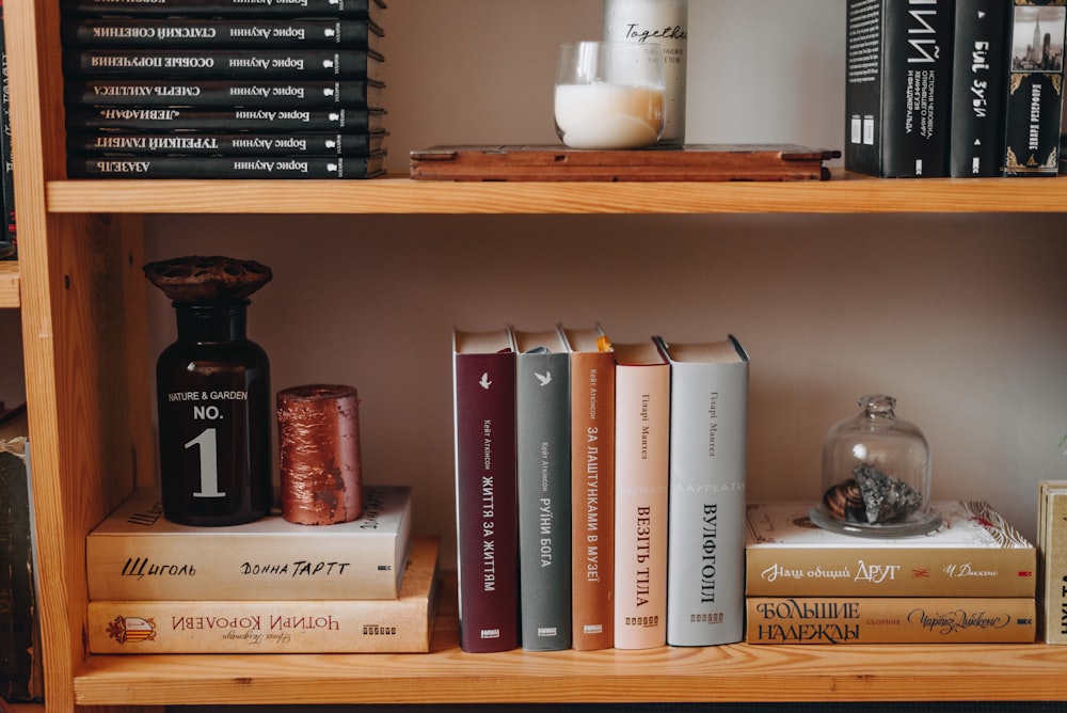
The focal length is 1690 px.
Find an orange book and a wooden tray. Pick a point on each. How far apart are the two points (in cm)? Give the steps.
Orange book: pixel (592, 487), depth ≈ 112.7 cm
Wooden tray: pixel (622, 163), depth ≈ 107.0 cm
Gap in the image plane ≈ 21.0 cm
Depth gap = 112.7 - 107.0 = 5.7 cm
Distance = sqrt(gap in the image plane^2 + depth gap^2) = sqrt(21.0^2 + 5.7^2) = 21.8 cm
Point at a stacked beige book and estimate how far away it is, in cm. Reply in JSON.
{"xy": [263, 582], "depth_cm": 113.7}
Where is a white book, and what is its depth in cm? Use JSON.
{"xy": [706, 492], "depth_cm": 112.7}
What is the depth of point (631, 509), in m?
1.13
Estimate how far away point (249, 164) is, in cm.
108.4
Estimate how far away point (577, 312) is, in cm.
129.3
